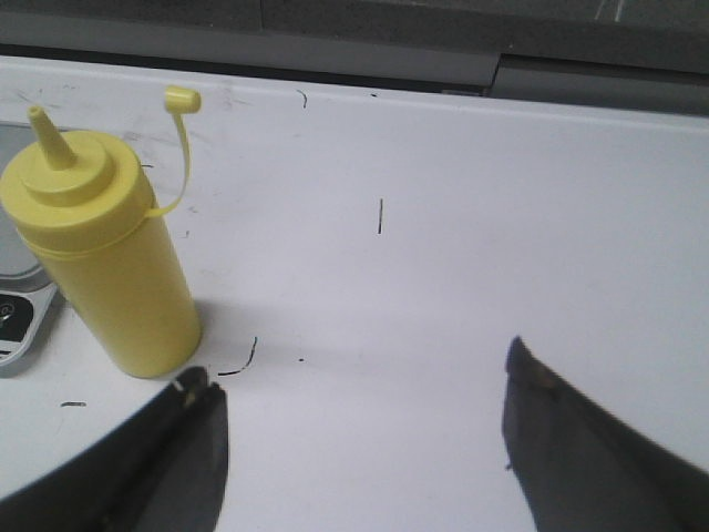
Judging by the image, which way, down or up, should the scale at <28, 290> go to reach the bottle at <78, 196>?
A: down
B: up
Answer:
B
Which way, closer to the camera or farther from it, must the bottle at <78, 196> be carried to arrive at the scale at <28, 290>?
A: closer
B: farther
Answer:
B
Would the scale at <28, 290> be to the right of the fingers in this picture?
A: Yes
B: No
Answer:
B
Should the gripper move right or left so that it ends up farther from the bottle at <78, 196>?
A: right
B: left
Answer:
A
